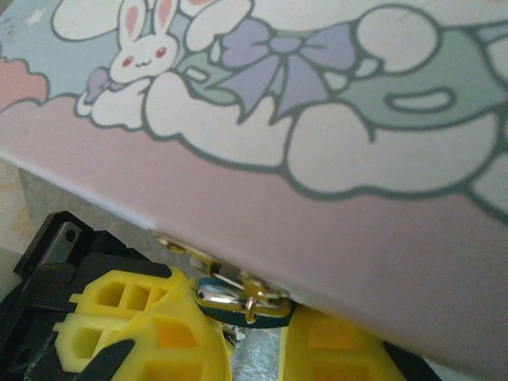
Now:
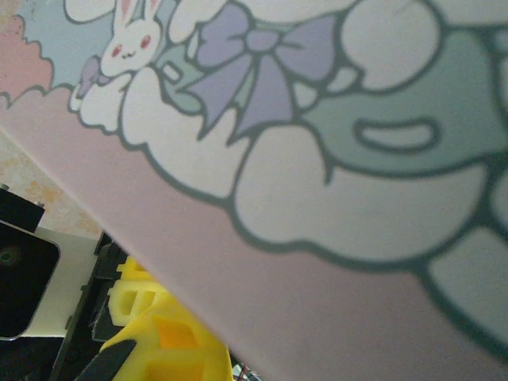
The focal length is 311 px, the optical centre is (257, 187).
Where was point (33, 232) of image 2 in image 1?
out of view
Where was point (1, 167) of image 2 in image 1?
out of view
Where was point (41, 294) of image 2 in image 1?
out of view
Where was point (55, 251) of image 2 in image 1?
out of view
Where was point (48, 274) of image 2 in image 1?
out of view
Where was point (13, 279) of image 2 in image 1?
out of view
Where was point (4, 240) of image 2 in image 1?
out of view
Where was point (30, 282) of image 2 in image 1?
out of view
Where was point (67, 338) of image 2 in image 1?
out of view
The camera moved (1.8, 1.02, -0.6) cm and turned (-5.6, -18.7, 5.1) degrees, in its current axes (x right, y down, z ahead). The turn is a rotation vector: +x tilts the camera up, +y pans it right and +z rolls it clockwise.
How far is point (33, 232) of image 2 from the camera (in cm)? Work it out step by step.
In image 1: out of view, so can't triangulate
Depth ≈ 14.5 cm
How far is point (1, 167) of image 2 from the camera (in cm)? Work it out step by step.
In image 1: out of view, so can't triangulate
Depth ≈ 50.8 cm
